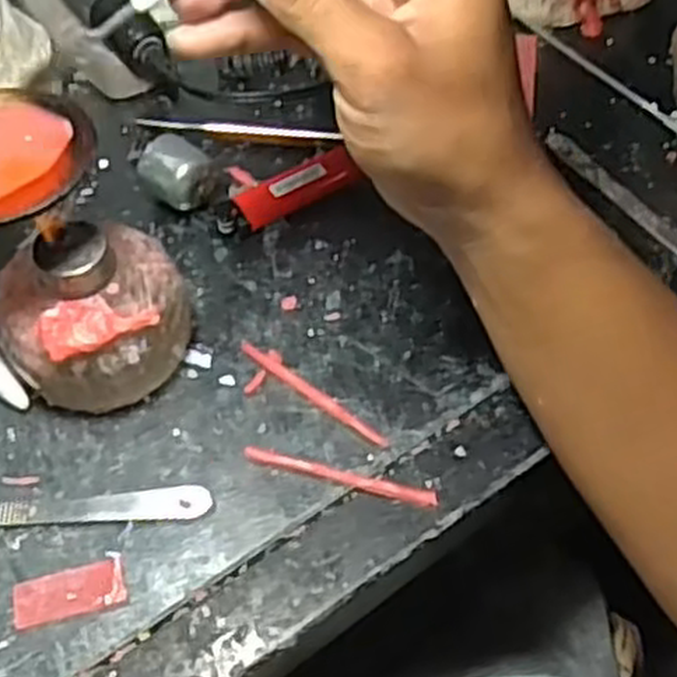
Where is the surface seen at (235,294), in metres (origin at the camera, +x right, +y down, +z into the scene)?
(-0.048, -0.021, 0.434)

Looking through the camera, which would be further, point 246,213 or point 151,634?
point 246,213

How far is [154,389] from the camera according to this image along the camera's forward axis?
0.403m

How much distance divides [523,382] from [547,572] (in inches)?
8.16

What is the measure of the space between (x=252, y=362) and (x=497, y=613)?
20.4 cm

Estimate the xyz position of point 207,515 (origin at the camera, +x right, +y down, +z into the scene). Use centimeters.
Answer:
(-5.2, 7.0, 37.7)

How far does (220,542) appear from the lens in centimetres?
37.2

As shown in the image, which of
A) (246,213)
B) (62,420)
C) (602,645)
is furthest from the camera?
(602,645)

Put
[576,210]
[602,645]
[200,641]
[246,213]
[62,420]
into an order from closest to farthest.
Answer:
1. [576,210]
2. [200,641]
3. [62,420]
4. [246,213]
5. [602,645]

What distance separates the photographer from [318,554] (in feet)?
1.210

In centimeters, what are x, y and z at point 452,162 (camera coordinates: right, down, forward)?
(3.6, -5.6, 29.0)

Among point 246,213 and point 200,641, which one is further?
point 246,213

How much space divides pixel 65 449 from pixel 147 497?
1.68 inches

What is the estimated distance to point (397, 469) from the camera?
38.8cm

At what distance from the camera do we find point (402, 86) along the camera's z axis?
0.915ft

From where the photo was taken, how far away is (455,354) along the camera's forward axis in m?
0.415

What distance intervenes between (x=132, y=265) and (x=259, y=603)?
0.142 meters

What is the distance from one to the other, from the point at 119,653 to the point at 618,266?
228 mm

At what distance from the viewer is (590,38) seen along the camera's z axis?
531 millimetres

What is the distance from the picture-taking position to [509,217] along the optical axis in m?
0.309

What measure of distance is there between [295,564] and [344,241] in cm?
15.9

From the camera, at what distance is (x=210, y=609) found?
0.359m
